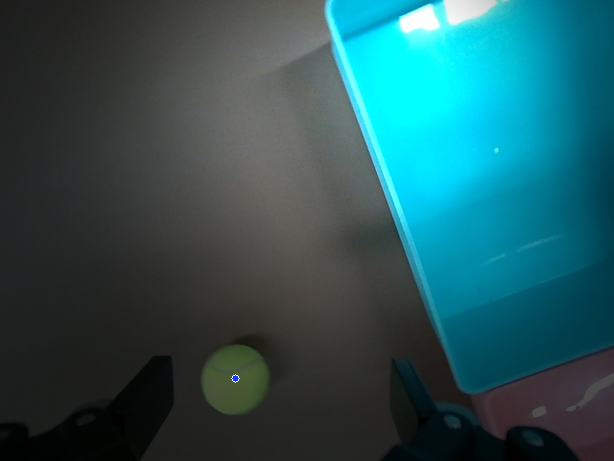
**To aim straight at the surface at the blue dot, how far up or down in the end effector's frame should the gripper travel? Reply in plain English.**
Just 102 millimetres down.

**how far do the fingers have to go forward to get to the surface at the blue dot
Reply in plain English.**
Something like 179 millimetres.

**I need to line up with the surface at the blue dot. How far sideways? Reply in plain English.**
58 millimetres left.

